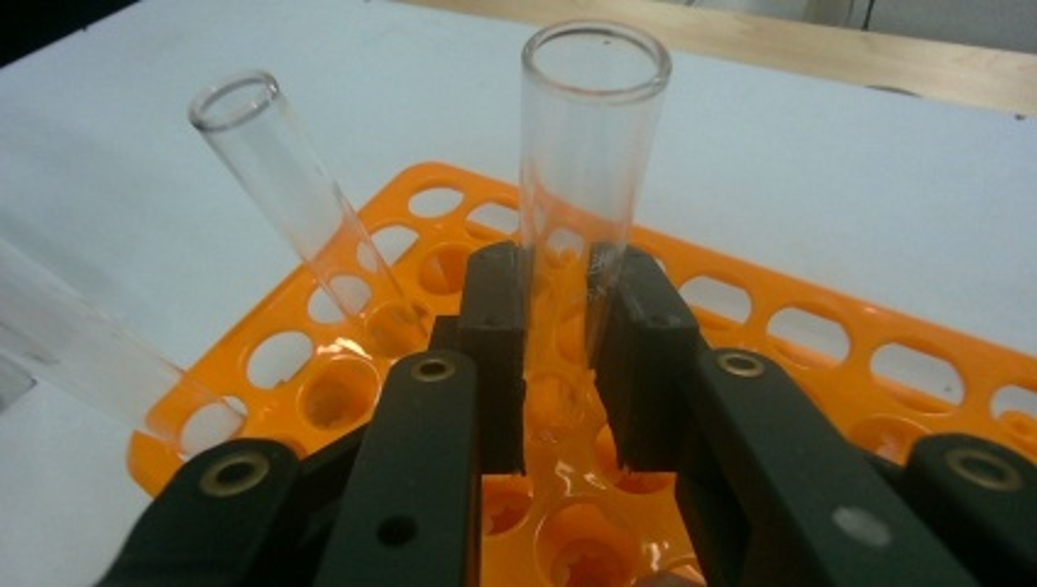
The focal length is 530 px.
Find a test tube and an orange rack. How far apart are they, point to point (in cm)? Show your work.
Test tube: at (69, 348), depth ~ 9.5 cm
Orange rack: at (580, 519), depth ~ 10.5 cm
Gap in the image plane ~ 10.0 cm
Depth gap = 10.5 - 9.5 = 1.0 cm
Total distance = sqrt(gap in the image plane**2 + depth gap**2) = sqrt(10.0**2 + 1.0**2) = 10.0 cm
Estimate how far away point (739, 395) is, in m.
0.069
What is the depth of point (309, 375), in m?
0.133
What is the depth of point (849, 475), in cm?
5.5
